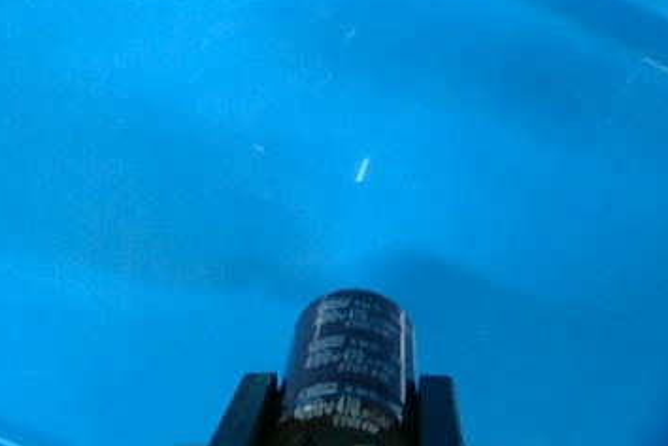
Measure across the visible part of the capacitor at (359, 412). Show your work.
Actual size ≈ 2.6 cm
Edge pixels: (282, 399), (418, 422)
Apparent size = √((418 - 282)² + (422 - 399)²) = 138 px
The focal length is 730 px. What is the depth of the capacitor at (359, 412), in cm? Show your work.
Distance = focal length · actual size / apparent size = 730 · 2.6 / 138 = 13.8 cm
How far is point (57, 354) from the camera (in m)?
0.230
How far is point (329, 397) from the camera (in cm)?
13.5
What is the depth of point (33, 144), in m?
0.209
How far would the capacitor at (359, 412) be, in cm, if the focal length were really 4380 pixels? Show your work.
Distance = focal length · actual size / apparent size = 4380 · 2.6 / 138 = 82.5 cm
